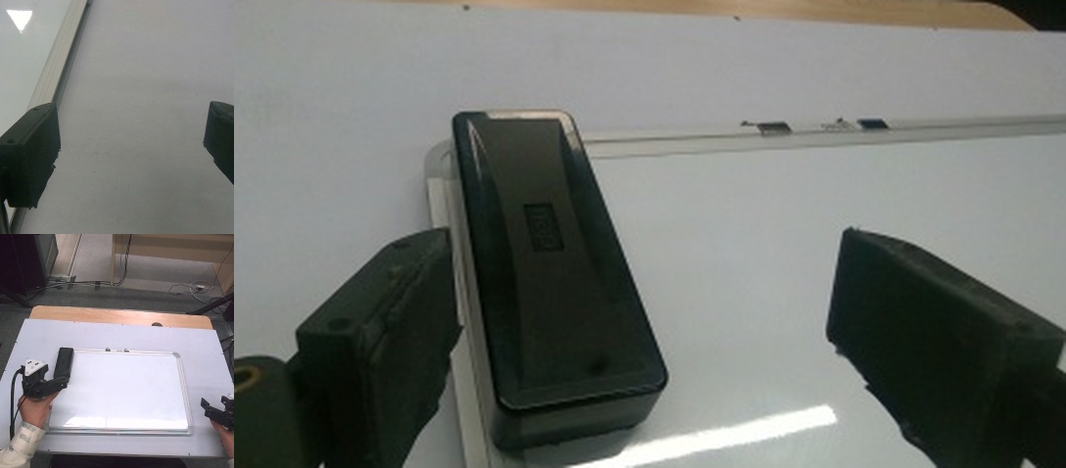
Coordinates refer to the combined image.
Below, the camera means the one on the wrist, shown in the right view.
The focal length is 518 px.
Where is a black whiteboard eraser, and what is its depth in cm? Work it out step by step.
Pixel: (551, 262)
Edges: (478, 281), (626, 264)
Span in pixels = √((626 - 478)² + (281 - 264)²) = 149 px
Physical span ≈ 4.8 cm
Depth = focal length × physical span / span in pixels = 518 × 4.8 / 149 = 16.7 cm
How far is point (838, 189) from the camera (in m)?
0.27
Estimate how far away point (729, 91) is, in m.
0.32
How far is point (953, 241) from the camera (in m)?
0.26
